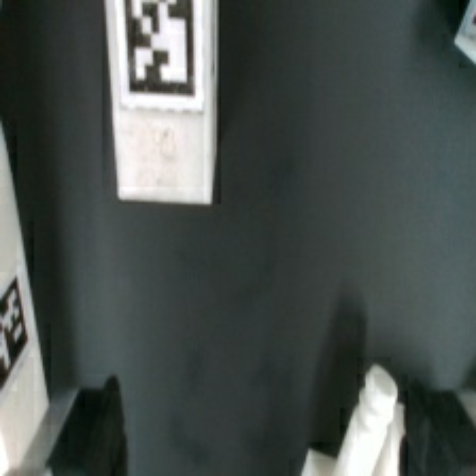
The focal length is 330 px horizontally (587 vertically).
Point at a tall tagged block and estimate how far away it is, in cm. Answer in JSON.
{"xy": [162, 54], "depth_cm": 10.0}
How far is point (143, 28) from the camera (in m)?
0.098
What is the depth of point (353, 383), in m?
0.170
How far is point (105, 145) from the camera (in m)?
0.138
